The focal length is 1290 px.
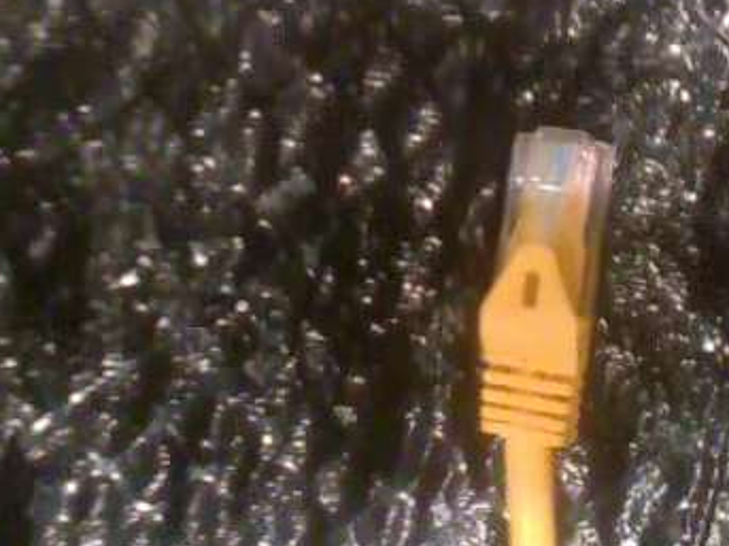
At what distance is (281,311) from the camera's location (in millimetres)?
165

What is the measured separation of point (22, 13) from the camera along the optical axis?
150 millimetres

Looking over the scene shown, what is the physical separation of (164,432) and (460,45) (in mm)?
62

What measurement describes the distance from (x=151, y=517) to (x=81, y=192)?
4.5 cm

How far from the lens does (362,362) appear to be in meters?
0.17

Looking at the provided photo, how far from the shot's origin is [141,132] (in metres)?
0.16

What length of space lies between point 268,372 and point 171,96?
0.124 ft

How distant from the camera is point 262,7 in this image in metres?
0.15

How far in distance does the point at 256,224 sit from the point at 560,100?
0.04 meters

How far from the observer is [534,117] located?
0.16 m

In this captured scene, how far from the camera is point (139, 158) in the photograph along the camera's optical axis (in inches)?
6.17

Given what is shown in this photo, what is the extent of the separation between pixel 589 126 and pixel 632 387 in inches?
1.41

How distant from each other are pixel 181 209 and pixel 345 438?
3.7 cm

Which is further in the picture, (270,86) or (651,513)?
(651,513)

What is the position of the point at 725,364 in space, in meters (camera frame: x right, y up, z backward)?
(0.047, -0.012, -0.169)

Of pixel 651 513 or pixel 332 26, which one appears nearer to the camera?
pixel 332 26

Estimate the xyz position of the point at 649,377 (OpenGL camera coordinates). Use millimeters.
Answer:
(37, -13, -170)

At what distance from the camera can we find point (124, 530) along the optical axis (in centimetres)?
17.4

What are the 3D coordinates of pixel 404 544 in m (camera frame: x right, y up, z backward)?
(0.005, -0.036, -0.176)

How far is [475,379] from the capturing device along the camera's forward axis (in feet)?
0.55
